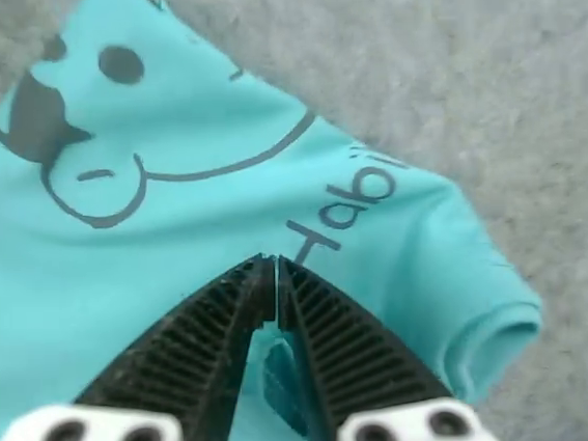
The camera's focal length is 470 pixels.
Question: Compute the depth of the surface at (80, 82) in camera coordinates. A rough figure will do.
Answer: 146 mm

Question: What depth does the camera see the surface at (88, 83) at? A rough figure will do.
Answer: 146 mm

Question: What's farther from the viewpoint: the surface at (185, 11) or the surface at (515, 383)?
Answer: The surface at (515, 383)

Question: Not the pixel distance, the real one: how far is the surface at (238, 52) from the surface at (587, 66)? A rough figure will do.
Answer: 129 mm

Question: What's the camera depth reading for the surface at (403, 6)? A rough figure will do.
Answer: 161 mm

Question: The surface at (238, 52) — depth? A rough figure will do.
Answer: 156 mm

